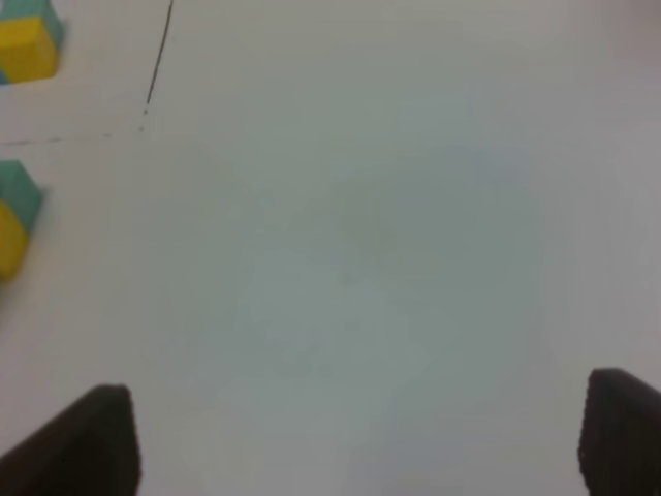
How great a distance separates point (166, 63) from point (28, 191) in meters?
0.182

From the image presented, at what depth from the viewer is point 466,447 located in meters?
0.343

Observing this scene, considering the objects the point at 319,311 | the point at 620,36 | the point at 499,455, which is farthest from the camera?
the point at 620,36

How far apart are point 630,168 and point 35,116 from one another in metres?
0.481

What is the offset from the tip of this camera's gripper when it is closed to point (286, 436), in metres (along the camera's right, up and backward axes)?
(-0.028, -0.074, -0.235)

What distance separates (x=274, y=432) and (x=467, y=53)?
369mm

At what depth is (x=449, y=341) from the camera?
0.382 metres

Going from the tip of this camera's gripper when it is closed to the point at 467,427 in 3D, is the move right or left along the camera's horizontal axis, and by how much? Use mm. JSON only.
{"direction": "right", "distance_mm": 73}

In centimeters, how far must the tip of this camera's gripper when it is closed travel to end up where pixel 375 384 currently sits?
25.5

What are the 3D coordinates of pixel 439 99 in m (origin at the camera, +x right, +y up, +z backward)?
(0.092, 0.125, -0.515)

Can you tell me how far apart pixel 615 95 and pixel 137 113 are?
0.392m

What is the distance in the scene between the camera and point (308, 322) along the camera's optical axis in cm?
39.8

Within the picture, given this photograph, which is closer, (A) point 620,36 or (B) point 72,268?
(B) point 72,268

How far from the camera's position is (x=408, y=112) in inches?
20.02

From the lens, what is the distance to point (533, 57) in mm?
538

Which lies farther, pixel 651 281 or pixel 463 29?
pixel 463 29

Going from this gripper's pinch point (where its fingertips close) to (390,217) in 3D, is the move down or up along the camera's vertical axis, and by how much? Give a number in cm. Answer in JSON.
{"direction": "up", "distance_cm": 5.5}

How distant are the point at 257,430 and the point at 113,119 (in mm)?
309

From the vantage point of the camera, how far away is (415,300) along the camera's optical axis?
0.401 metres

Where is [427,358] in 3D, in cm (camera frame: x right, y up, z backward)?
(6.0, -6.4, -37.7)

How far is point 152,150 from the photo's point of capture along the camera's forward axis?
505 mm

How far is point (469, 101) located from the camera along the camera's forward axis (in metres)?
0.511

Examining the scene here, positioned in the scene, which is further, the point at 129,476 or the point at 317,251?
the point at 317,251

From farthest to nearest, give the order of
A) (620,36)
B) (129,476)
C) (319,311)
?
(620,36)
(319,311)
(129,476)

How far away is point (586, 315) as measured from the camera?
1.266 ft

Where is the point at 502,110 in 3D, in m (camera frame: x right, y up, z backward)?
(0.139, 0.113, -0.501)

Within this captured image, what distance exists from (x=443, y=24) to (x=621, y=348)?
13.48 inches
